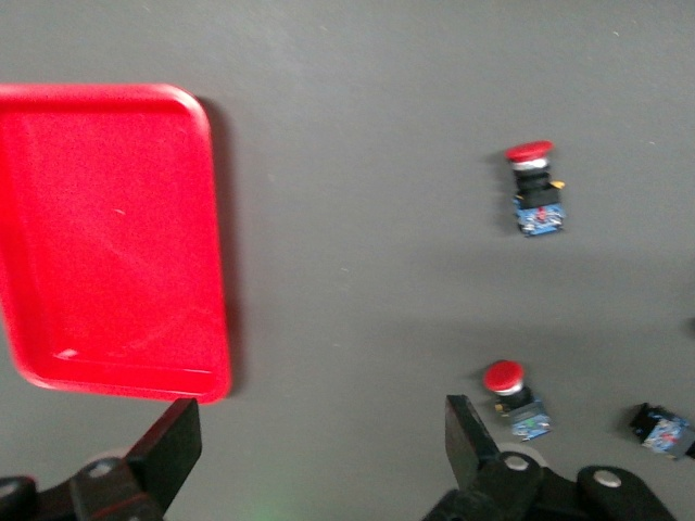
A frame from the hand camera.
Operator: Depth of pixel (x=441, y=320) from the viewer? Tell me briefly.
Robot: Pixel (x=441, y=320) sits about 43.4 centimeters away.
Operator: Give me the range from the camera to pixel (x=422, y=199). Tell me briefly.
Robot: The depth is 40.1 centimeters.
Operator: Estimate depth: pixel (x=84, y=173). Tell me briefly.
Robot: Pixel (x=84, y=173) sits about 43.8 centimeters away.
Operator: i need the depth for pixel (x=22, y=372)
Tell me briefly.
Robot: 49.6 centimeters or so.
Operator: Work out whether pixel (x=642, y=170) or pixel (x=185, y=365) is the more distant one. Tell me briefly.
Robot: Pixel (x=185, y=365) is deeper.
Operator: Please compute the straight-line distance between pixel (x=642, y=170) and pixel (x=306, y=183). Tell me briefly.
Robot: 30.3 centimeters or so.
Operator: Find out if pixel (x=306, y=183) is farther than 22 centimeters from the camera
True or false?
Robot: True
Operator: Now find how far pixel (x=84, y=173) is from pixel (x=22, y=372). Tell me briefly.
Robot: They're about 25.7 centimeters apart.
